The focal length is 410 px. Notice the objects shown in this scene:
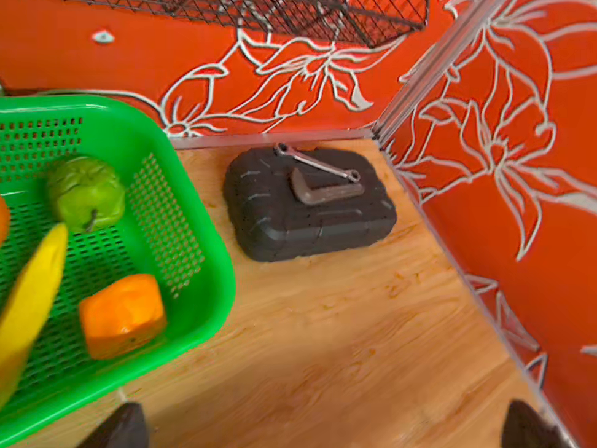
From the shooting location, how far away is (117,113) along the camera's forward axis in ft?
1.430

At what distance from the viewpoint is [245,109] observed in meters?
0.632

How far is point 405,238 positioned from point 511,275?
214 mm

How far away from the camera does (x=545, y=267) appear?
27.24 inches

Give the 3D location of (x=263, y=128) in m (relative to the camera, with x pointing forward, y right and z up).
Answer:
(0.695, -0.056, 0.154)

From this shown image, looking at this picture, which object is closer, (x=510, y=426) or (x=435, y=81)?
(x=510, y=426)

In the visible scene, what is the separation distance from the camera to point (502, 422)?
1.950 ft

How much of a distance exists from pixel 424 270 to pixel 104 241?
0.482 metres

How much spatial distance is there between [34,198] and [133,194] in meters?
0.094

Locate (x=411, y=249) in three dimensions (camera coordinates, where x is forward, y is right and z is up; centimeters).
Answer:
(70.3, 19.6, -3.8)

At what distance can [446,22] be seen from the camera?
2.279 feet

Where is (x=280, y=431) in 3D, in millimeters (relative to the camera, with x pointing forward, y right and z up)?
(446, -16, -198)

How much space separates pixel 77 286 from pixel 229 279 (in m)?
0.154

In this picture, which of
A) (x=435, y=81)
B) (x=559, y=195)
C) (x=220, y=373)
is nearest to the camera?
(x=220, y=373)

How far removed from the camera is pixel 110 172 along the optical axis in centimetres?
42.5

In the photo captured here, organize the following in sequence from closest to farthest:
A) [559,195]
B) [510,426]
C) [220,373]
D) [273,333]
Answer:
1. [510,426]
2. [220,373]
3. [273,333]
4. [559,195]

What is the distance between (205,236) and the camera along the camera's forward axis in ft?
1.340

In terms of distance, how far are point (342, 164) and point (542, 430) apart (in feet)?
1.805

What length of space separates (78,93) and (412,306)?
51.9 cm

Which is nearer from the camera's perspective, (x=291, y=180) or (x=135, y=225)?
(x=135, y=225)

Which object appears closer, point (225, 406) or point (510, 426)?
point (510, 426)

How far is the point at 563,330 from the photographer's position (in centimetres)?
69.0

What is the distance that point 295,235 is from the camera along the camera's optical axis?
50.8cm
